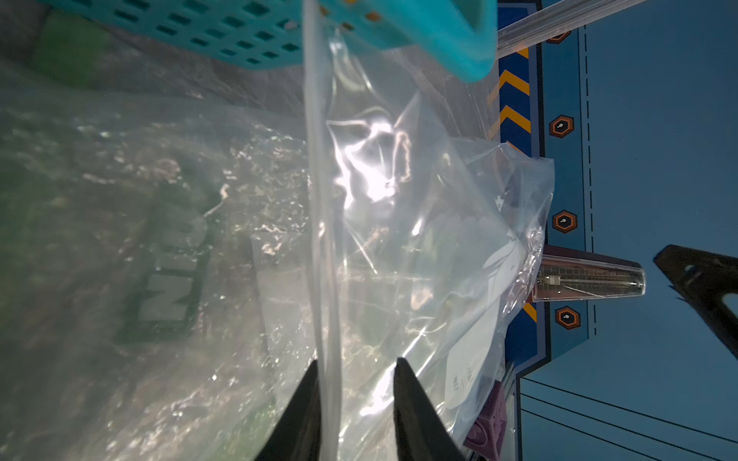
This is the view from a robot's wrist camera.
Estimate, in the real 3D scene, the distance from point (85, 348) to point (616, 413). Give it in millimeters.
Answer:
806
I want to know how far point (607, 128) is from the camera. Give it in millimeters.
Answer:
526
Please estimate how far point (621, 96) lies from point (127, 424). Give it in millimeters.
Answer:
796
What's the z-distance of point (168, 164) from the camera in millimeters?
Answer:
106
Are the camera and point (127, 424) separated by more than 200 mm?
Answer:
No.
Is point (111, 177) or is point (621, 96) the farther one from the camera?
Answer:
point (621, 96)
